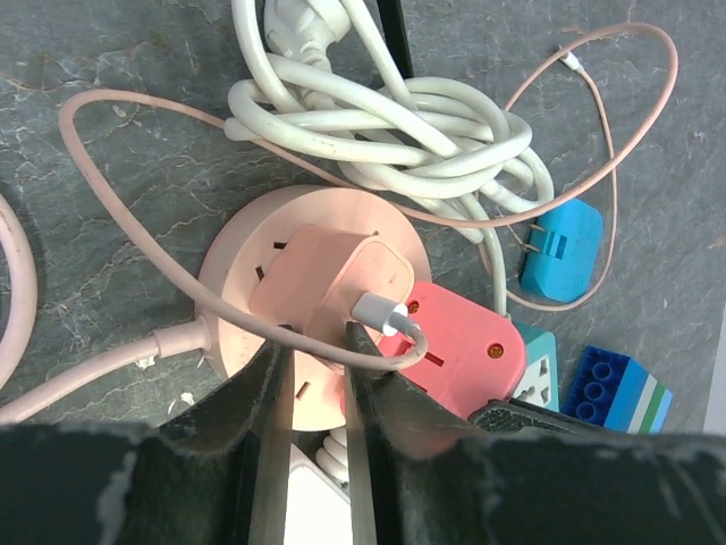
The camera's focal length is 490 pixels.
[request] What's the camera depth reading for pixel (456, 193)? A rough figure will do.
[reply] Its depth is about 182mm.
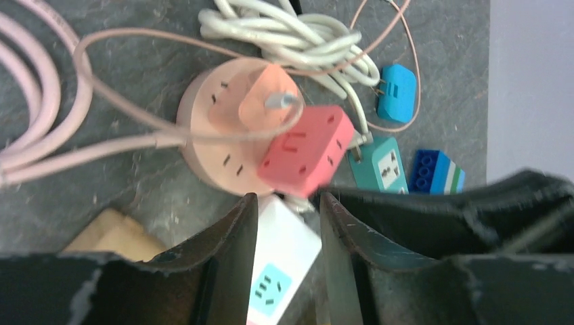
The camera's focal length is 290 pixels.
[request] What's the camera depth reading for pixel (107, 19)? A rough figure will do.
[reply] Its depth is about 176mm.
